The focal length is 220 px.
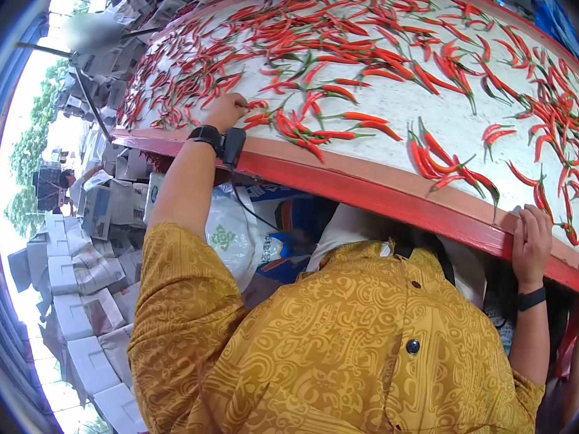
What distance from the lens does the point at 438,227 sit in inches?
11.01

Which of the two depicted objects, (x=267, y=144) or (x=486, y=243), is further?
(x=267, y=144)

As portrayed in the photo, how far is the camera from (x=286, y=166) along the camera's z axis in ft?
1.261

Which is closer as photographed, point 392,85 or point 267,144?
point 392,85

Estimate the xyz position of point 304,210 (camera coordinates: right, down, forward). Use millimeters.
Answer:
(54, -25, 821)

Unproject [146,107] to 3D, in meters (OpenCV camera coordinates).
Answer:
(-0.557, -0.419, 0.651)

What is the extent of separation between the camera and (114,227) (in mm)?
1501

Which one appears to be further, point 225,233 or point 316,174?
point 225,233

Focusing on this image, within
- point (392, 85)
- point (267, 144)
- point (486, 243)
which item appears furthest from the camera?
point (267, 144)

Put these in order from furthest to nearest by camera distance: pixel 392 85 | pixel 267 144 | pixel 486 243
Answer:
pixel 267 144 > pixel 392 85 > pixel 486 243

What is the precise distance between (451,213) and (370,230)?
190 millimetres

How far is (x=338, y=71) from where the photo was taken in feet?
1.194

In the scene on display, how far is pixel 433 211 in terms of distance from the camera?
282 millimetres

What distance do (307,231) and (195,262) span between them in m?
0.636

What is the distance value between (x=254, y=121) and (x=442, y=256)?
0.466 metres

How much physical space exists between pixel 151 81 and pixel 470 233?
1.164 metres

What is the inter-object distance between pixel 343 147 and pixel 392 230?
0.676 feet

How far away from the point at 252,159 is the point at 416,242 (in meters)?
0.357

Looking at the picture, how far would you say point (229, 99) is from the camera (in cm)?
37.6

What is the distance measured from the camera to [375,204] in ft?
1.050

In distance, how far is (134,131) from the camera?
2.238ft

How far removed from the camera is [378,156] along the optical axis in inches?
13.25

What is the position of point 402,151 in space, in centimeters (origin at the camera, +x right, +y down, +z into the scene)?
(18.4, -10.8, 31.9)
